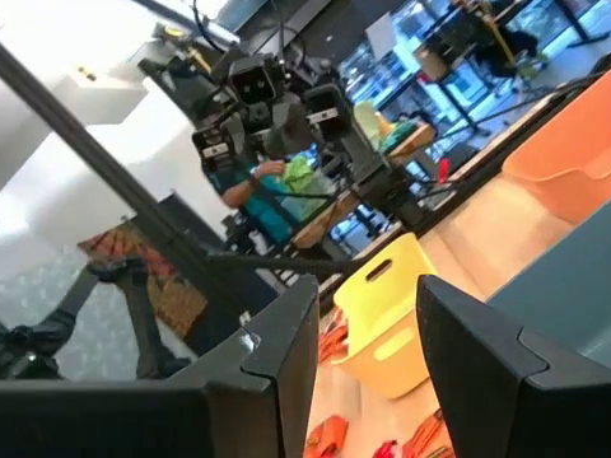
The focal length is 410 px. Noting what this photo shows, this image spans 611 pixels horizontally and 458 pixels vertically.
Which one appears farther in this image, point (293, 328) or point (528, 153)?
point (528, 153)

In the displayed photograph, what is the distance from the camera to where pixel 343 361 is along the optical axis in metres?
0.412

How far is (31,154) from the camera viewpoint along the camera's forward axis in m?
2.848

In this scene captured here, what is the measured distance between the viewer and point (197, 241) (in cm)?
81.1

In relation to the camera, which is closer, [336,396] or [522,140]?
[336,396]

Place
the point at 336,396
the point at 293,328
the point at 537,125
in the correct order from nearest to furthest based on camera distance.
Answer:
the point at 293,328 < the point at 336,396 < the point at 537,125

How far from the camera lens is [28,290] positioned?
228.6 cm

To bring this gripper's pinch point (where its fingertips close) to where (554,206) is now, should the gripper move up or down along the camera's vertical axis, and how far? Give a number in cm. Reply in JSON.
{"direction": "up", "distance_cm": 4.1}

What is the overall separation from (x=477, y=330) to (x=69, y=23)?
9.599 feet

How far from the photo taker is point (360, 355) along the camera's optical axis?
40.6 cm

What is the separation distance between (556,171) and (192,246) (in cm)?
61.6

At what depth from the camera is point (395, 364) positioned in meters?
0.407

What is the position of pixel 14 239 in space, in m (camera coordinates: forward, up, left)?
(2.774, -0.068, 1.845)

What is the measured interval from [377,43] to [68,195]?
8.808 feet

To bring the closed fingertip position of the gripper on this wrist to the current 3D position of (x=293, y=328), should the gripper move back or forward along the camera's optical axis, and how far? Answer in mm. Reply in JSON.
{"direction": "back", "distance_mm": 35}

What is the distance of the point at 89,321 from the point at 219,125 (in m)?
2.216

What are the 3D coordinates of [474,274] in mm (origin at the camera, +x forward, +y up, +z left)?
(486, -55, -205)

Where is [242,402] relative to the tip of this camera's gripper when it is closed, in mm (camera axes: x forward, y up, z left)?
(-67, 1, 26)

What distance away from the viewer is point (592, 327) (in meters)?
0.289

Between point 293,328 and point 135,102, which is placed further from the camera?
point 135,102

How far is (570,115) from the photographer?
1.539 ft

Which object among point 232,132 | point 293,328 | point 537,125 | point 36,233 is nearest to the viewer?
point 293,328

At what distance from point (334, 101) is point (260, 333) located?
17.06 inches

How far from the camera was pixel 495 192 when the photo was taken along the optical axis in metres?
0.625

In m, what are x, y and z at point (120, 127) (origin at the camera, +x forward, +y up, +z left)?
(2.929, 0.695, 1.261)

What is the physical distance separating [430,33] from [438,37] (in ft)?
0.241

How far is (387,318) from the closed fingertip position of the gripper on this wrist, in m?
0.475
